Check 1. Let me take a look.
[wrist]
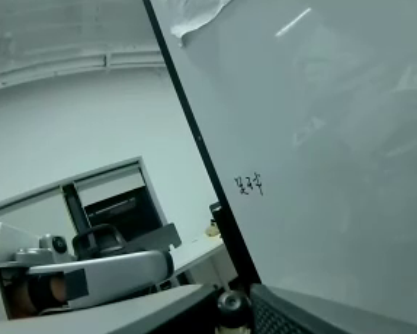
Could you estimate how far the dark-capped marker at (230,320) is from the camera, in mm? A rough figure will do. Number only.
93
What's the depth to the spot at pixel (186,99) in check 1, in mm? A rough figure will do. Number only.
347
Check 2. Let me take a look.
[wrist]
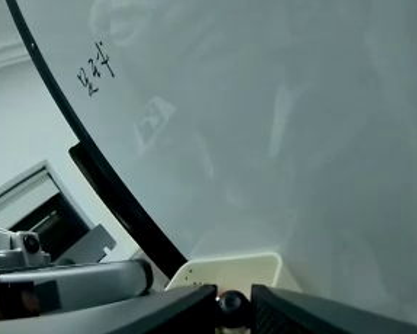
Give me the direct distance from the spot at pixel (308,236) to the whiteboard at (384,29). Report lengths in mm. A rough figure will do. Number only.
124
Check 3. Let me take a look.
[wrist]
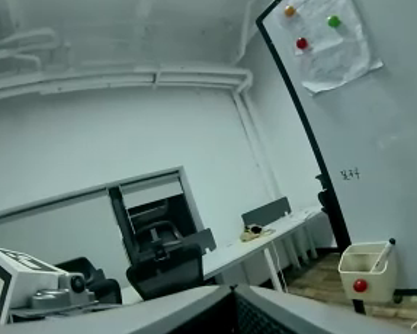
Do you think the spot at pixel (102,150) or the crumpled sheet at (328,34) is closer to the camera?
crumpled sheet at (328,34)
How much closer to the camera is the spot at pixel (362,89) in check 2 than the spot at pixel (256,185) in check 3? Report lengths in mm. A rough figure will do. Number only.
2926
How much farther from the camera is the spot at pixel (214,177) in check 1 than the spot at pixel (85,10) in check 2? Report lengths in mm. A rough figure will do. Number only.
209
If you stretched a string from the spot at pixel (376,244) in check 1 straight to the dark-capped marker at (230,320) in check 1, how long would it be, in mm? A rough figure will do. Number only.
166
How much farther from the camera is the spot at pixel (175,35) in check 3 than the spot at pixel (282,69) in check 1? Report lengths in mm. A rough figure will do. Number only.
2642
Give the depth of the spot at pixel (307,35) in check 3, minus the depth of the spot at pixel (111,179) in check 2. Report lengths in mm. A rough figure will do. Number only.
290
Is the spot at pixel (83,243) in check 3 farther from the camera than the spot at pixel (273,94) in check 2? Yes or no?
yes
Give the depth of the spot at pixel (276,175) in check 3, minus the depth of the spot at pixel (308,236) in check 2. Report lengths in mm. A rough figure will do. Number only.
2929
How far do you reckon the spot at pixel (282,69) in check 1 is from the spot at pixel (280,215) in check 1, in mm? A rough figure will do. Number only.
168
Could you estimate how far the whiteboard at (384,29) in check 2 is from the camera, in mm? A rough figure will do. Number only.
66
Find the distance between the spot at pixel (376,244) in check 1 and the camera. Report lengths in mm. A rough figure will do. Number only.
164
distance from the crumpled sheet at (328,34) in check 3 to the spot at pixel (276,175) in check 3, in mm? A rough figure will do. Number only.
2735
